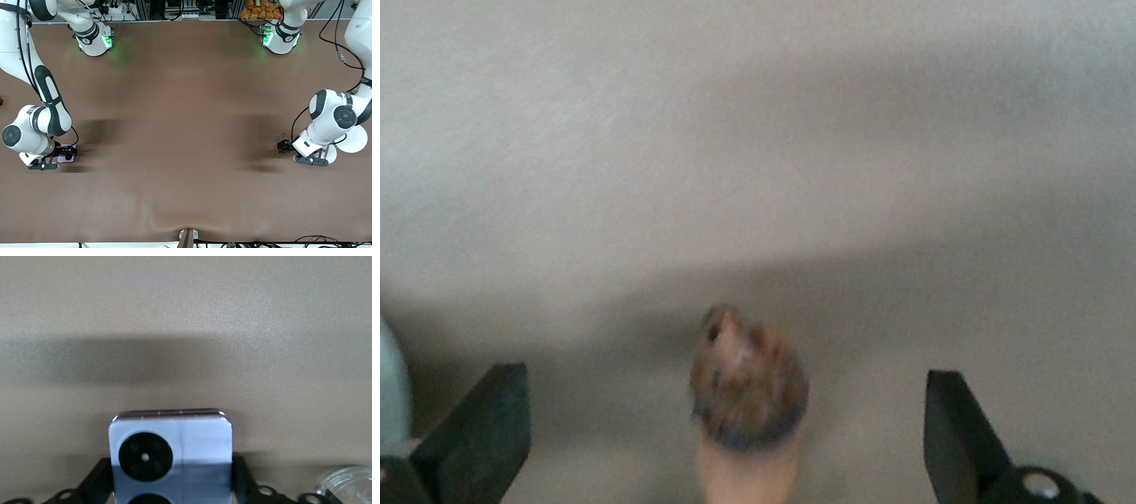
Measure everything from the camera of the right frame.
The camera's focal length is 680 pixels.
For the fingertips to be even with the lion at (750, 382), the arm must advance 18 millimetres.
